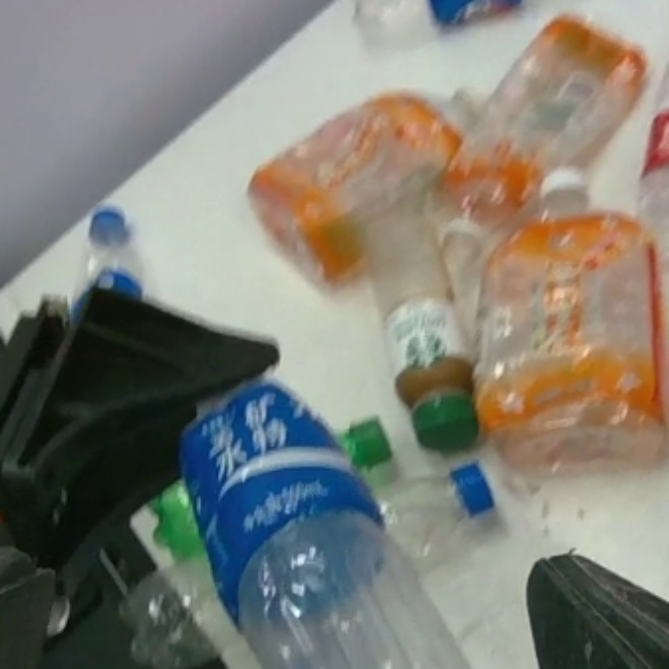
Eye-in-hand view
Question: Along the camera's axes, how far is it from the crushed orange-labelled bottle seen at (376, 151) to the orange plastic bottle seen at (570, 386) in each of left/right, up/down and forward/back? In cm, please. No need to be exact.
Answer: Right: 9 cm, down: 18 cm, back: 16 cm.

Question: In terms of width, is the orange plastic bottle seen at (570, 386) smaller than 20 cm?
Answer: Yep.

